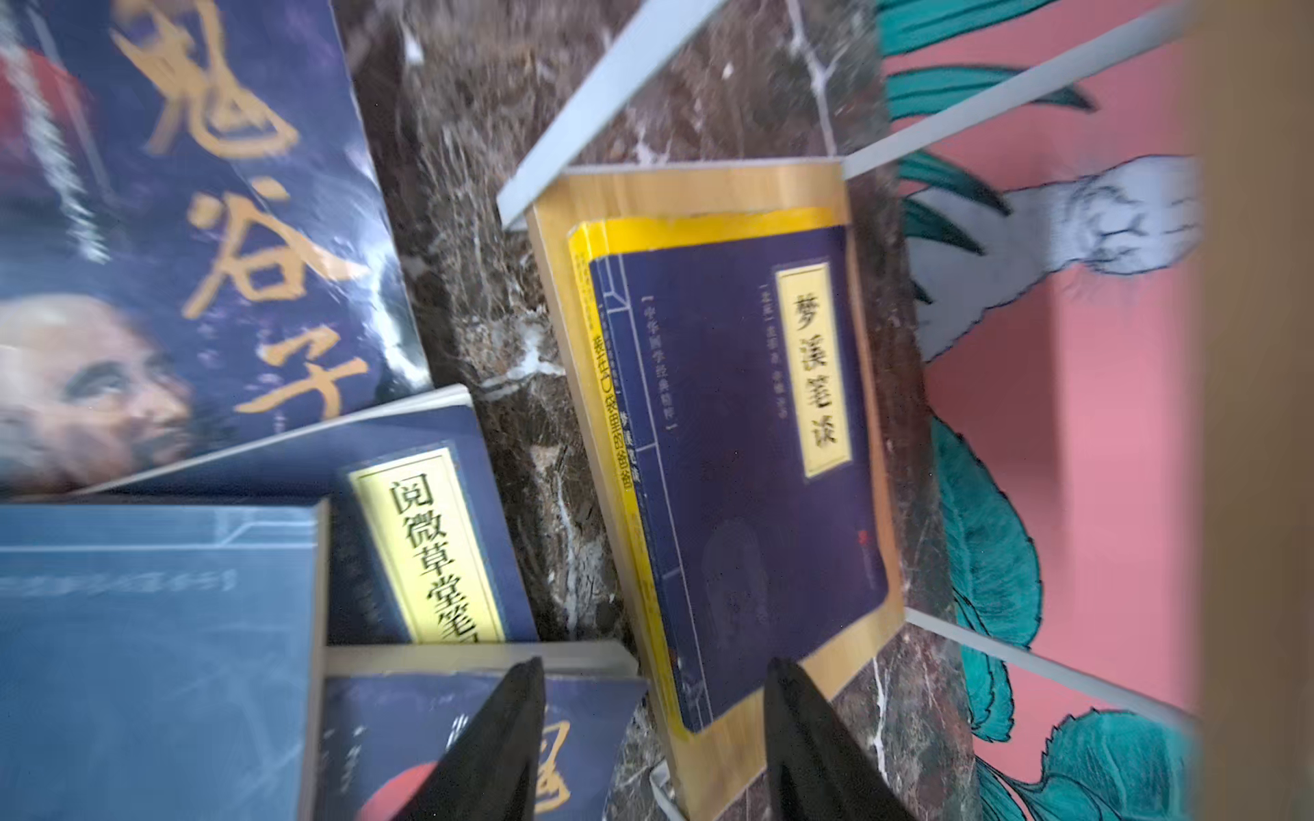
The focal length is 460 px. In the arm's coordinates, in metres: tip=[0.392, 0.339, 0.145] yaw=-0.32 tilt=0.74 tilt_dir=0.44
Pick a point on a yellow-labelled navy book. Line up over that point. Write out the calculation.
Yellow-labelled navy book: at (718, 317)
Where the gripper would land: (502, 569)
Offset right in the picture ≈ 0.076 m
Offset up in the picture ≈ 0.094 m
Picture right, in the arm's axes = (cos(yaw), sin(yaw)) = (cos(-0.32), sin(-0.32)) = (0.949, -0.315)
Picture up, in the arm's axes = (-sin(yaw), cos(yaw)) = (0.315, 0.949)
Move = offset right * picture right + offset up * picture up = 0.076 * (0.949, -0.315) + 0.094 * (0.315, 0.949) = (0.102, 0.065) m
Goal = tip + move = (0.392, 0.339) + (0.102, 0.065) = (0.494, 0.404) m
Distance to move = sqrt(0.102^2 + 0.065^2) = 0.121 m
Lined up before moving (within 0.02 m)? 0.121 >= 0.02, so no
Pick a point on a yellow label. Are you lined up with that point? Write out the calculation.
Yellow label: at (408, 491)
Where the gripper would land: (502, 569)
Offset right in the picture ≈ -0.033 m
Offset up in the picture ≈ 0.031 m
Picture right, in the arm's axes = (cos(yaw), sin(yaw)) = (cos(-0.32), sin(-0.32)) = (0.949, -0.315)
Picture up, in the arm's axes = (-sin(yaw), cos(yaw)) = (0.315, 0.949)
Move = offset right * picture right + offset up * picture up = -0.033 * (0.949, -0.315) + 0.031 * (0.315, 0.949) = (-0.022, 0.040) m
Goal = tip + move = (0.392, 0.339) + (-0.022, 0.040) = (0.370, 0.379) m
Distance to move = sqrt((-0.022)^2 + 0.040^2) = 0.046 m
Lined up (within 0.02 m)? 0.046 >= 0.02, so no
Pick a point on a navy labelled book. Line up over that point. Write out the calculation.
Navy labelled book: at (161, 605)
Where the gripper would land: (502, 569)
Offset right in the picture ≈ -0.089 m
Offset up in the picture ≈ 0.009 m (measured in the arm's xy plane; from this camera angle, the point appears below the landing spot)
Picture right, in the arm's axes = (cos(yaw), sin(yaw)) = (cos(-0.32), sin(-0.32)) = (0.949, -0.315)
Picture up, in the arm's axes = (-sin(yaw), cos(yaw)) = (0.315, 0.949)
Move = offset right * picture right + offset up * picture up = -0.089 * (0.949, -0.315) + 0.009 * (0.315, 0.949) = (-0.082, 0.037) m
Goal = tip + move = (0.392, 0.339) + (-0.082, 0.037) = (0.310, 0.376) m
Distance to move = sqrt((-0.082)^2 + 0.037^2) = 0.090 m
Lined up before moving (within 0.02 m)? 0.090 >= 0.02, so no
